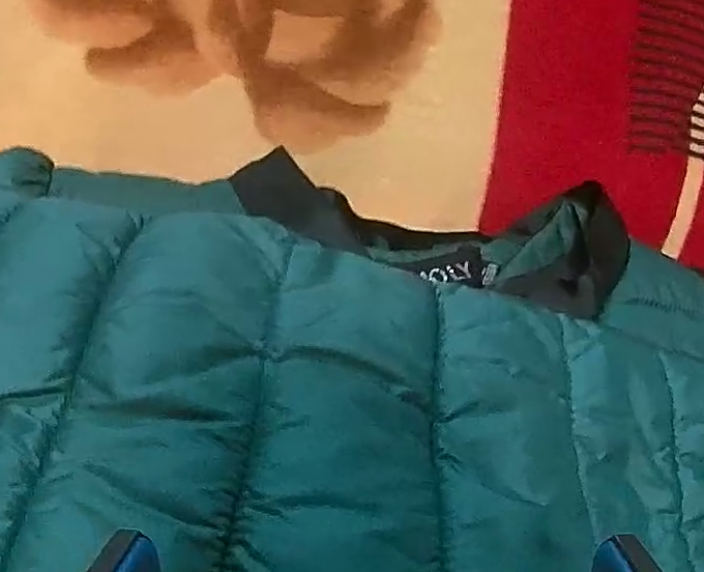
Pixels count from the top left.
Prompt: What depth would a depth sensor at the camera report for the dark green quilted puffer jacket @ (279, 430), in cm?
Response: The depth is 15.4 cm.

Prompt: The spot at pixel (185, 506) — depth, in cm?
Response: It's roughly 13.3 cm from the lens.

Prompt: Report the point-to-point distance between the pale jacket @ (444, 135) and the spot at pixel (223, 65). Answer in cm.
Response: I'd need a view that shows the pale jacket, and this one doesn't.

